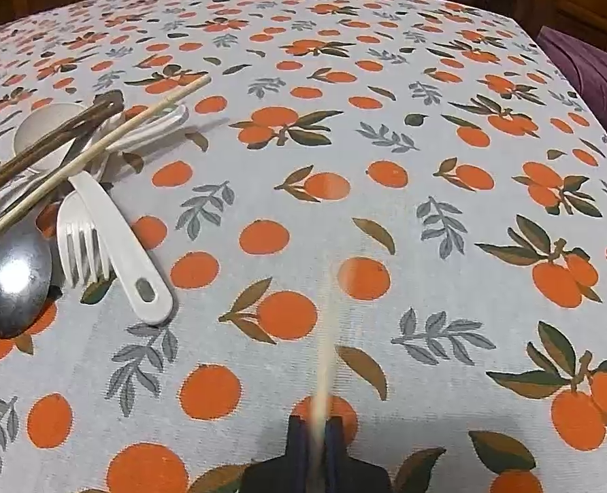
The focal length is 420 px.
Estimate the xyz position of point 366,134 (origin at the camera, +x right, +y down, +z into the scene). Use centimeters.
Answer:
(3.6, -6.6, 23.6)

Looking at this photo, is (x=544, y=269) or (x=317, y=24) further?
(x=317, y=24)

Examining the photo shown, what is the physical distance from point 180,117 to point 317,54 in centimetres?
14.7

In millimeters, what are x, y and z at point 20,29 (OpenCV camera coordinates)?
(-469, -397, 522)

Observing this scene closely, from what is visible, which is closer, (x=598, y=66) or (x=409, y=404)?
(x=409, y=404)

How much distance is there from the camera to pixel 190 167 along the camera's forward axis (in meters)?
0.213

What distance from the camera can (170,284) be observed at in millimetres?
161

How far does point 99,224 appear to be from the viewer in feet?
0.513

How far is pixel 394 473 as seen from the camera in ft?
0.371

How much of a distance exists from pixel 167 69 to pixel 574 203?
30.4 cm

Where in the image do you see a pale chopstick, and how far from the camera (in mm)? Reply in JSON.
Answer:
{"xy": [328, 358], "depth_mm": 141}

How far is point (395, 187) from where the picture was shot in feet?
0.668

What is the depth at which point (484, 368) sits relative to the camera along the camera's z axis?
138 millimetres

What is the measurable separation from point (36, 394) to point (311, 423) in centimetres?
10.4

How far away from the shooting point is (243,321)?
0.150 m

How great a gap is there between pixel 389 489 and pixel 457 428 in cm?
5.3

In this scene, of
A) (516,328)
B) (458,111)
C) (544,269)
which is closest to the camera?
(516,328)

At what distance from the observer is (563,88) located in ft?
1.105
